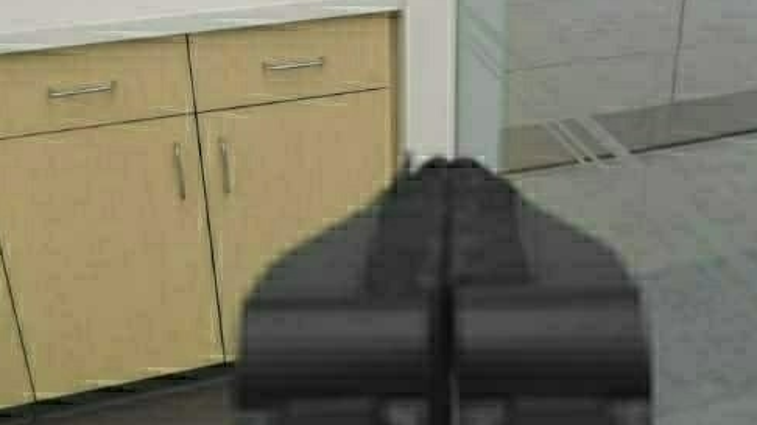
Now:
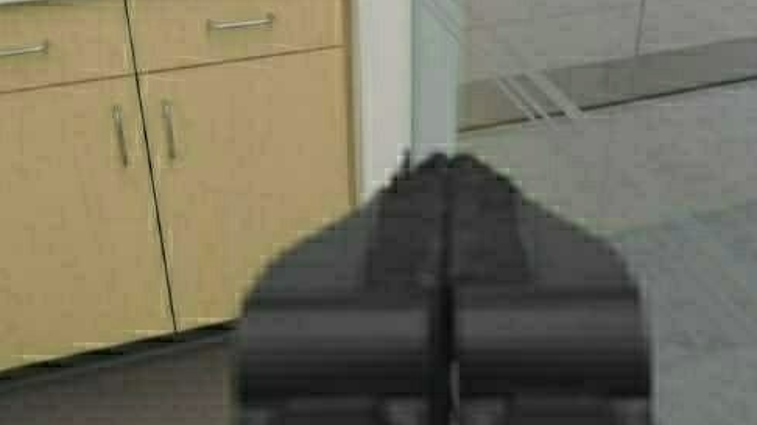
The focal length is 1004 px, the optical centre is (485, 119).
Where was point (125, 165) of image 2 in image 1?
[183, 200]
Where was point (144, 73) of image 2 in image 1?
[202, 112]
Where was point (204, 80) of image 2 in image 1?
[259, 119]
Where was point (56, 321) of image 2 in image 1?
[112, 350]
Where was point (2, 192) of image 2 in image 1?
[65, 224]
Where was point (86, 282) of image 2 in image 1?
[141, 313]
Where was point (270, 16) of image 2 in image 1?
[321, 58]
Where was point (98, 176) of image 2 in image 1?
[156, 211]
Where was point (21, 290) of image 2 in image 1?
[79, 319]
